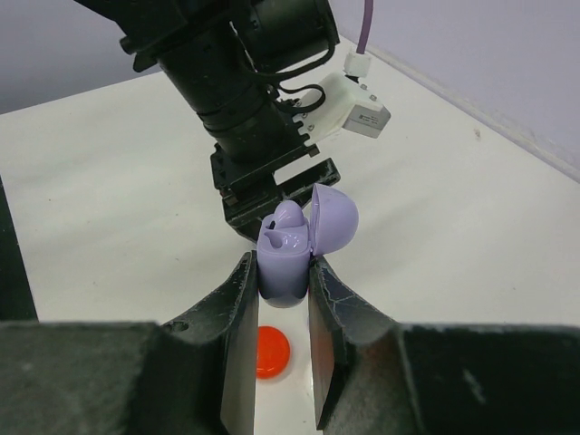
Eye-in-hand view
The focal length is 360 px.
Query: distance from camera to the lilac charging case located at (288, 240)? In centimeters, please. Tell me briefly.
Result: Roughly 13.5 cm from the viewpoint.
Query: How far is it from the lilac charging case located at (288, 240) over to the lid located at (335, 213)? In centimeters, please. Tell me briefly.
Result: They're about 2.1 cm apart.
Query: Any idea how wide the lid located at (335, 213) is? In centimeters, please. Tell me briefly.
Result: Somewhere near 1.8 cm.
